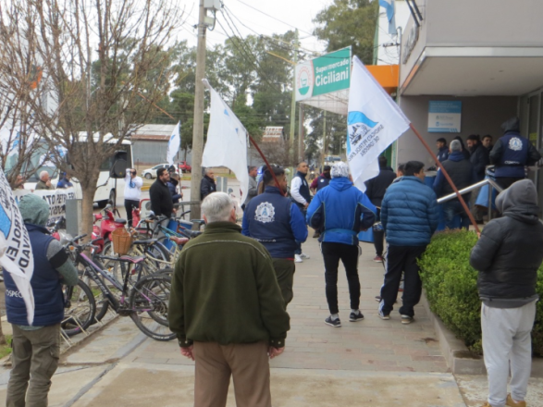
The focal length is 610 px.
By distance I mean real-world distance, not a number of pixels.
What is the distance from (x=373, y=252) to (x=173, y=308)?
29.9 feet

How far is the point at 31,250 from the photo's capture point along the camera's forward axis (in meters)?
4.17

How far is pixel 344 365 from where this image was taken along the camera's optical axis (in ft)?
18.8

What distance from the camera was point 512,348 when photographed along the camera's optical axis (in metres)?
4.55

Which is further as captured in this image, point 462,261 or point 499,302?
point 462,261

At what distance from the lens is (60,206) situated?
1078 centimetres

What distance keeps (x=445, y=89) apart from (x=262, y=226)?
893 centimetres

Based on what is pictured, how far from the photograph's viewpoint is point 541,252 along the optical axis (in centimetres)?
434

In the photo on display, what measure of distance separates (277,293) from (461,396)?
7.18 ft

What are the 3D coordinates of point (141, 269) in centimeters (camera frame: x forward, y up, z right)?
(738, -80, -157)

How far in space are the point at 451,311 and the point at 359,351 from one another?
3.54 feet

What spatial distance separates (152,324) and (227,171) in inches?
2168

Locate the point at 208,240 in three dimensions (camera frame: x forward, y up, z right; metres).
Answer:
(3.58, -0.22, -0.37)

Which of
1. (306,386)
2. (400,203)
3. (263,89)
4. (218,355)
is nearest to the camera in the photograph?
(218,355)

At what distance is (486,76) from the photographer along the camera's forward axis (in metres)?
11.3

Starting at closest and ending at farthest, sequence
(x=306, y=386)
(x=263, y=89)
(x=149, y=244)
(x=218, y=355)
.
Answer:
(x=218, y=355) → (x=306, y=386) → (x=149, y=244) → (x=263, y=89)

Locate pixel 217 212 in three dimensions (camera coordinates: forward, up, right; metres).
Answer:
(3.67, -0.05, -0.32)

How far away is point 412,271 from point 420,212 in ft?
2.27

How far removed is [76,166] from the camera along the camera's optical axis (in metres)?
8.73

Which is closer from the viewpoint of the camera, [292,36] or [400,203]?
[400,203]

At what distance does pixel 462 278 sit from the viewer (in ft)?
17.7

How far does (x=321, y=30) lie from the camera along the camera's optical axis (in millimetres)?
42311

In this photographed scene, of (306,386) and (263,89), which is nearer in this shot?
(306,386)
